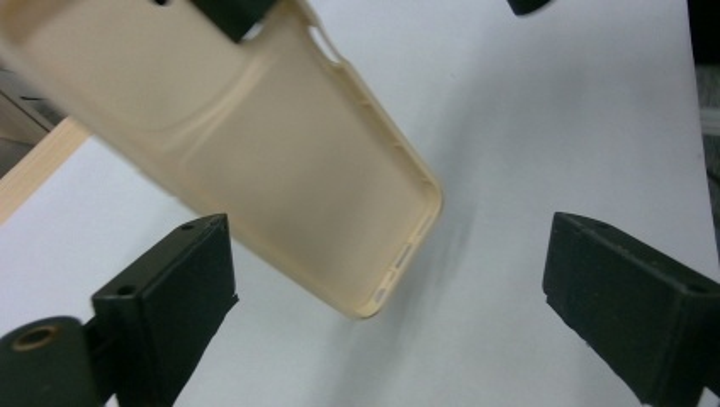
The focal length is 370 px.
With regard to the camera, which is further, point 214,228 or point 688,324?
point 214,228

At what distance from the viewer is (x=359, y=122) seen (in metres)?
0.167

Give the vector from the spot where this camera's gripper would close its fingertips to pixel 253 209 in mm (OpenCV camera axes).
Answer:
(-51, -5, 32)

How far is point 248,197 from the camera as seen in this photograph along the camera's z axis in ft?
0.471

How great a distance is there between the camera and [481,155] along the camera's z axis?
268 millimetres

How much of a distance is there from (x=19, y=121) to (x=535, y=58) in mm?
1831

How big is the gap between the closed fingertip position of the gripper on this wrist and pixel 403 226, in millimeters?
79

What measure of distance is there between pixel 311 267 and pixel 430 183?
0.076 m

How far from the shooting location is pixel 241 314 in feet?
0.755

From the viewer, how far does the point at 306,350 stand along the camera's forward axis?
0.692 ft

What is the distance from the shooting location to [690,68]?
27.7cm

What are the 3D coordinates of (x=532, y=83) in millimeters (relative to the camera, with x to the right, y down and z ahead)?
(140, -97, 296)

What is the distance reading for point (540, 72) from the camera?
0.990 ft

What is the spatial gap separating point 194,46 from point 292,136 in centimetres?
4.7

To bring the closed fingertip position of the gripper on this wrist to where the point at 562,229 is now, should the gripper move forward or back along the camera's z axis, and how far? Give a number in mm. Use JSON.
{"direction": "back", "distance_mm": 21}

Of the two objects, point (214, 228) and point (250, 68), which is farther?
point (250, 68)

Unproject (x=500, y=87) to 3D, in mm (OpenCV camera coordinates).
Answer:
(115, -95, 300)

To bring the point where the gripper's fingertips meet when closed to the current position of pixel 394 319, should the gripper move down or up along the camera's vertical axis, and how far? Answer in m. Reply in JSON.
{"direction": "down", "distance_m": 0.059}

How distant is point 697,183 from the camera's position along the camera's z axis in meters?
0.226

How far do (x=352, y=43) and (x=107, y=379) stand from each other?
0.366 m

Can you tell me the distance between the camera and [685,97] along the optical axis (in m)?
0.263

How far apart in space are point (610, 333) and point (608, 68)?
291mm

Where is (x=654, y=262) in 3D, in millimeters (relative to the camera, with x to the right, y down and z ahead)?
(57, 11, 70)

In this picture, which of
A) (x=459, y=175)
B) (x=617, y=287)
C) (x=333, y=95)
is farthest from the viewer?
(x=459, y=175)

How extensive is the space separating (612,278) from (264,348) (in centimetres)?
18.9

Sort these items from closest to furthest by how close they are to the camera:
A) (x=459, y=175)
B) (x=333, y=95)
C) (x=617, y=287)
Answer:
(x=617, y=287) < (x=333, y=95) < (x=459, y=175)
